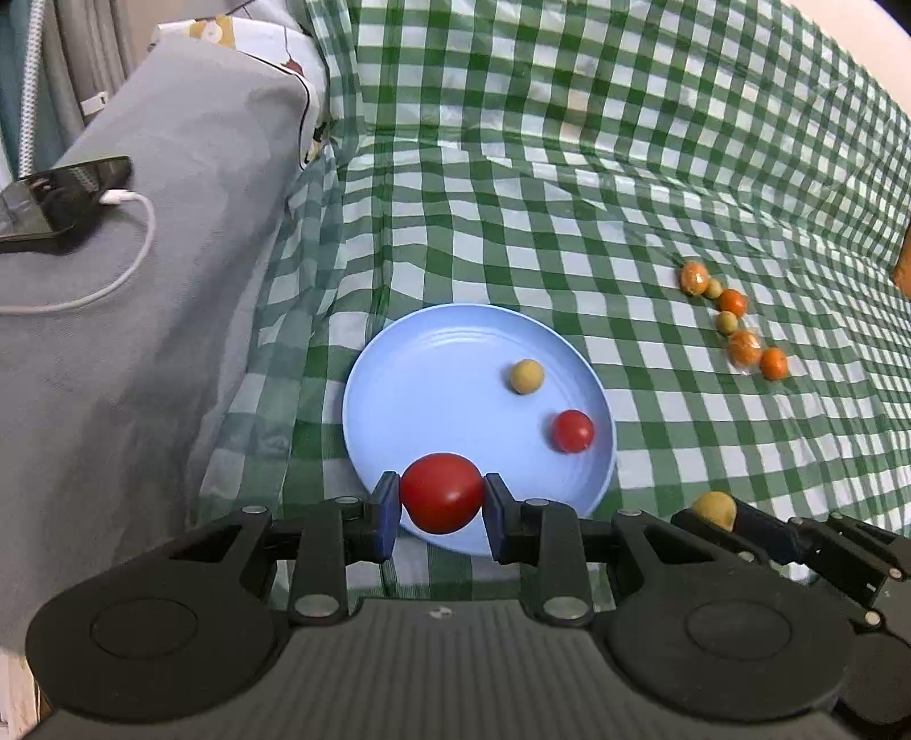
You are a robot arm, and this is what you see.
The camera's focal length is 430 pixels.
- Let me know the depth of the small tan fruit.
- About 321 millimetres.
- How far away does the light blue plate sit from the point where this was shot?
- About 318 millimetres.
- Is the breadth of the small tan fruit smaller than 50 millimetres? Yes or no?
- Yes.
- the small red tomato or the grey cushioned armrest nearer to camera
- The grey cushioned armrest.
